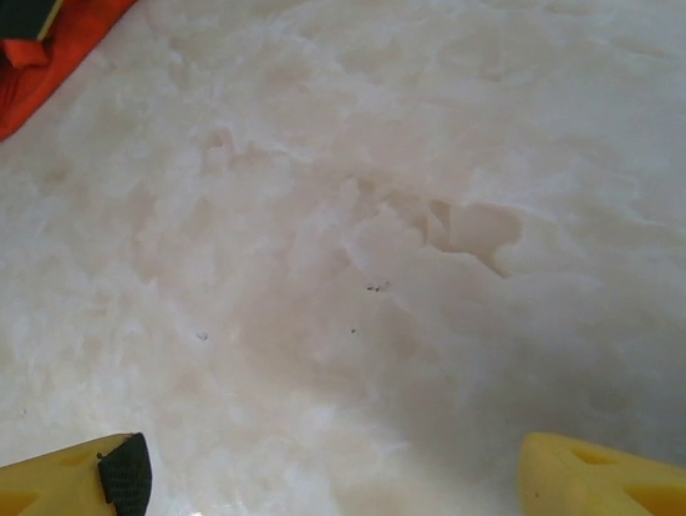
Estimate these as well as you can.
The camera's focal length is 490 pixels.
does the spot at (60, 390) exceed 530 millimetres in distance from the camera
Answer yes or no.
no
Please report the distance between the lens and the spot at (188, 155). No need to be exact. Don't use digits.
two hundred seventy millimetres
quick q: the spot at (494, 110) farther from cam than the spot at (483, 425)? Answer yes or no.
yes
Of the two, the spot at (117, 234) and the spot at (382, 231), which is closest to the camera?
the spot at (382, 231)
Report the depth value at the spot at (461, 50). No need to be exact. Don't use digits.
two hundred thirty-nine millimetres
